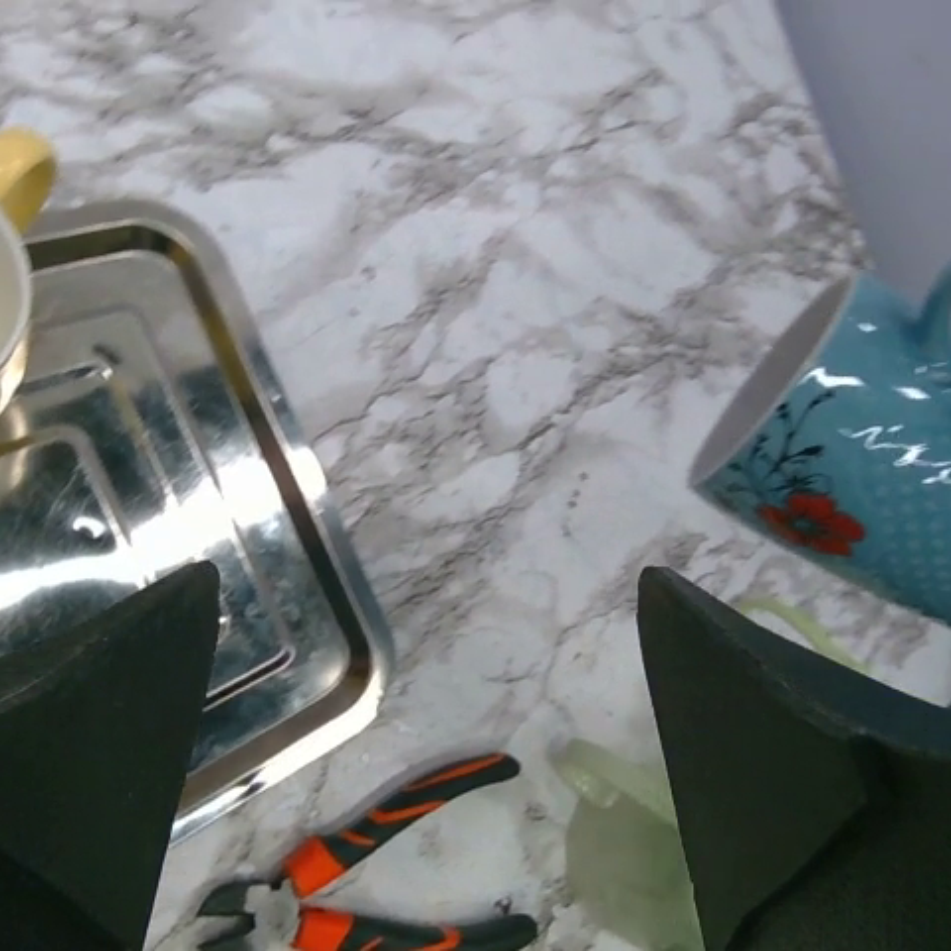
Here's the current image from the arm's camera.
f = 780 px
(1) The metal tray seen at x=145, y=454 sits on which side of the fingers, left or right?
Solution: Left for the metal tray seen at x=145, y=454.
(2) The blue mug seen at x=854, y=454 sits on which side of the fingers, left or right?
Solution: Right for the blue mug seen at x=854, y=454.
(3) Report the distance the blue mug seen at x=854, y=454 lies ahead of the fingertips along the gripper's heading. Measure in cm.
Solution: Roughly 5.5 cm.
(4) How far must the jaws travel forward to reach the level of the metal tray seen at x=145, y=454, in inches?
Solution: Around 5.7 in to go.
